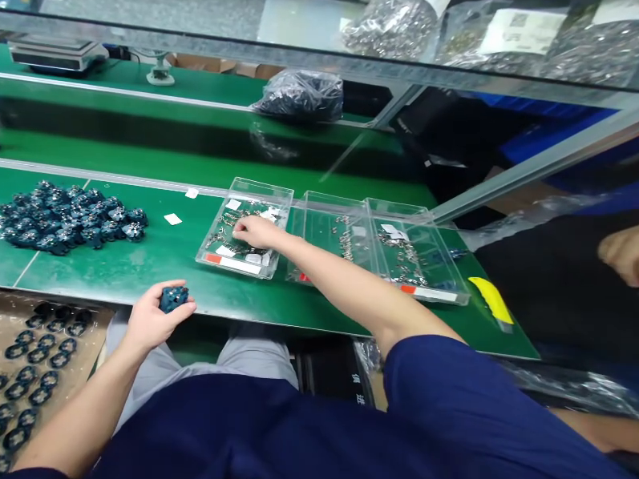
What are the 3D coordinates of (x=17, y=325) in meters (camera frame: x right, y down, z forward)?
(-0.823, 0.347, 0.439)

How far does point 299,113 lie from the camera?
100.2 centimetres

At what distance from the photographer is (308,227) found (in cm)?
72.1

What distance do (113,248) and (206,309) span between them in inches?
10.29

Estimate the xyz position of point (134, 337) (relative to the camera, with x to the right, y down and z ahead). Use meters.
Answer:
(-0.221, 0.175, 0.265)

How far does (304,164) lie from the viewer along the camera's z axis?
56.12 inches

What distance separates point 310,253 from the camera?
452 millimetres

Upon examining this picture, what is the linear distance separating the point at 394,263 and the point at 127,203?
676 millimetres

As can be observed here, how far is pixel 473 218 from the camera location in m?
1.823

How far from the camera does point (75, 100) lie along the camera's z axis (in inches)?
31.51

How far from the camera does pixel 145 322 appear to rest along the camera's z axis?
28.0cm

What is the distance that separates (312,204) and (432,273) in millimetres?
348

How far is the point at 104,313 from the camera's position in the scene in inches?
22.48

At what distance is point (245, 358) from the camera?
60.7cm

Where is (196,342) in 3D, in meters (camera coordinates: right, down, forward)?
(-0.471, 0.588, 0.972)
